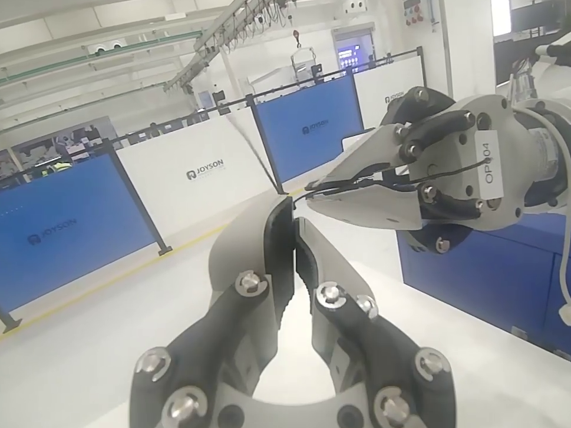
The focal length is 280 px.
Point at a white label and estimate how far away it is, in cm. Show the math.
Location: (488, 157)
Edges: (486, 130), (491, 199)
Apparent size = √((491 - 486)² + (199 - 130)²) = 69 px
Real size ≈ 4.4 cm
Distance = focal length · real size / apparent size = 280 · 4.4 / 69 = 17.9 cm
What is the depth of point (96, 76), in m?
5.34
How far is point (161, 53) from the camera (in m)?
5.89
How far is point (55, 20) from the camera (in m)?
4.42
